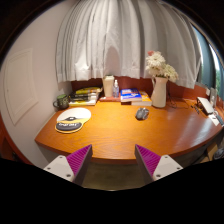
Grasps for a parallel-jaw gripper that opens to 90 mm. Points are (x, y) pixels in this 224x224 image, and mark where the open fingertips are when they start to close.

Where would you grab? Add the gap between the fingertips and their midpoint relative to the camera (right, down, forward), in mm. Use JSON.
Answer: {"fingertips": [[135, 112], [148, 117]], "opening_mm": 87, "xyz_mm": [171, 19, 485]}

